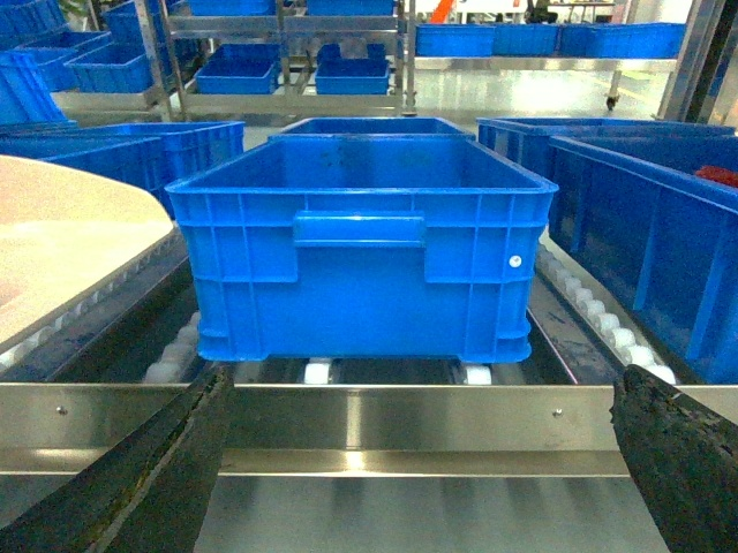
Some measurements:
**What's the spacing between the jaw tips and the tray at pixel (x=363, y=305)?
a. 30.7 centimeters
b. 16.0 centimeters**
a

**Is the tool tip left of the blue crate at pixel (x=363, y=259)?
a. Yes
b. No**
b

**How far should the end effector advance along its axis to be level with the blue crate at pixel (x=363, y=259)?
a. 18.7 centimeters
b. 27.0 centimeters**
b

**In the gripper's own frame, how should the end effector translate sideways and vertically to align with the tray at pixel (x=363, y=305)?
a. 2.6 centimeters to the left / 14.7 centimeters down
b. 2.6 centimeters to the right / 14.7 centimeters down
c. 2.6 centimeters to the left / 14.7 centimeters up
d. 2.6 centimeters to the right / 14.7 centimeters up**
a

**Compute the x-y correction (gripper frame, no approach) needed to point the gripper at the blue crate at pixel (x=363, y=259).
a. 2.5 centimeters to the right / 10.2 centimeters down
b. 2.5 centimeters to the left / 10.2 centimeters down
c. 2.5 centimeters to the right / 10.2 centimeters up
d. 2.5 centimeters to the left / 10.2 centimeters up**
b

